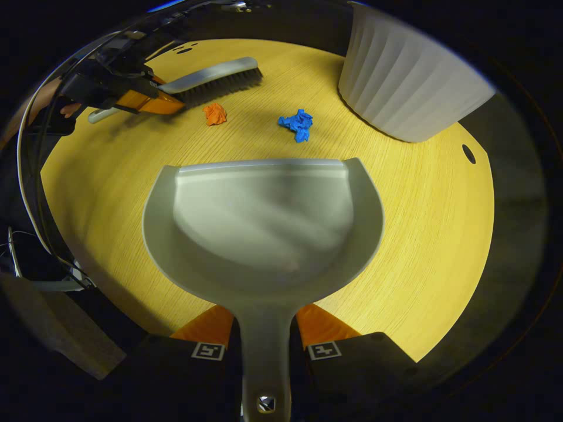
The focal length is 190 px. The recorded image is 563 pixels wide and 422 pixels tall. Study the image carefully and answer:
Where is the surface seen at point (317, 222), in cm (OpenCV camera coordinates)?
(3.4, 1.2, 17.2)

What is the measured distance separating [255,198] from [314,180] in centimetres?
6.1

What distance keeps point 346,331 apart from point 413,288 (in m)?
0.176

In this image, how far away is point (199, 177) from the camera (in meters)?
0.178

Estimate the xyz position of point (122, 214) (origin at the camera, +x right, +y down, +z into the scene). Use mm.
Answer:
(-223, 3, 195)

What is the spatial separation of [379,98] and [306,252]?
0.737 ft

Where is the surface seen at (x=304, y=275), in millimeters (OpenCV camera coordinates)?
(20, 61, 148)

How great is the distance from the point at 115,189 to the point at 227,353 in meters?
0.295

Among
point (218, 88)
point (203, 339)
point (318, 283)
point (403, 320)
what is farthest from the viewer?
point (218, 88)

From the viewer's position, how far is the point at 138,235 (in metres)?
0.191

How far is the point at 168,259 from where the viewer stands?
12.3 cm

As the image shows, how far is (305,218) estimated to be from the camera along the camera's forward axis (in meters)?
0.173

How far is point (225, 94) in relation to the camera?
0.237 metres

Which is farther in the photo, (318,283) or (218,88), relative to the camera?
(218,88)

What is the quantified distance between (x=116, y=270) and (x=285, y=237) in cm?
25.0

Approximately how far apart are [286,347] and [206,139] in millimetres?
263

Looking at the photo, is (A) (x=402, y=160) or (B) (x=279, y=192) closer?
(B) (x=279, y=192)

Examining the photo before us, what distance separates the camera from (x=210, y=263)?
0.149 meters

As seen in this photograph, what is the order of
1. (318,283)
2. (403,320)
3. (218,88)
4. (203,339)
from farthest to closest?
(218,88)
(403,320)
(318,283)
(203,339)

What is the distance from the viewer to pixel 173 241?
0.146m

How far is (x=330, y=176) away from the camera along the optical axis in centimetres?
18.5

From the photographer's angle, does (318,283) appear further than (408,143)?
No

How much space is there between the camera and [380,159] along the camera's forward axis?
8.60 inches
